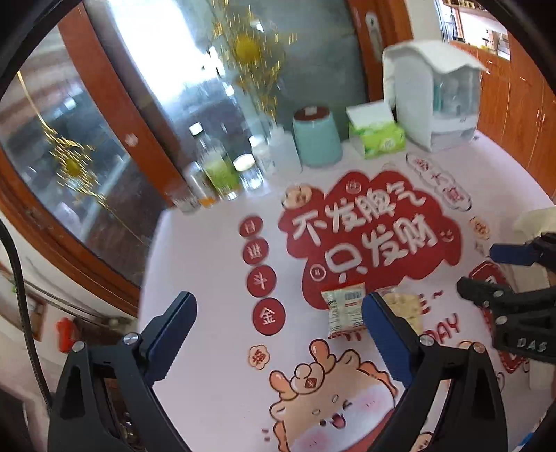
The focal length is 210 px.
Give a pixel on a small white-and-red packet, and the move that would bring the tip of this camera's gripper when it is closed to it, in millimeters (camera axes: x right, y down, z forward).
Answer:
[343,309], offset (93, 67, 142)

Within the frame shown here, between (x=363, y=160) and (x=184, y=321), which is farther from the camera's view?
(x=363, y=160)

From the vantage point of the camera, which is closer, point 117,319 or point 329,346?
point 329,346

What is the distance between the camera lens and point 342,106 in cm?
50.6

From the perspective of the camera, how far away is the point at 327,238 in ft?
1.23

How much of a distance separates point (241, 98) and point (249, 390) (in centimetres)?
59.7

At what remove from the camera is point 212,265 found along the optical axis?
16.40 inches

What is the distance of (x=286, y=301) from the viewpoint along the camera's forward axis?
32.5 cm

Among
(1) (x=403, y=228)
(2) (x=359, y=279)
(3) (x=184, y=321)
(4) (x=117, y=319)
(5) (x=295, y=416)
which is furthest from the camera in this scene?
(4) (x=117, y=319)

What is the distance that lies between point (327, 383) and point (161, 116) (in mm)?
650

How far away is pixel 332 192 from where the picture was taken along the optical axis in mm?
440

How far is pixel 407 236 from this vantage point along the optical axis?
32.1 centimetres

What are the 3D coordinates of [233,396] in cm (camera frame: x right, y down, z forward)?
(-6.4, 23.9, 24.7)

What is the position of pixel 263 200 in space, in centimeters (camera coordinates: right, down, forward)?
(-3.1, -8.3, 49.1)

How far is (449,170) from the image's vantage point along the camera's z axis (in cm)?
37.2

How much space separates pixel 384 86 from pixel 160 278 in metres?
0.73

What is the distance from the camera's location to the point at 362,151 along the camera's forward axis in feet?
1.53

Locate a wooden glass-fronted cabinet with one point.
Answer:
(87, 167)

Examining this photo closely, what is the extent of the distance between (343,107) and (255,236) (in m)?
0.44
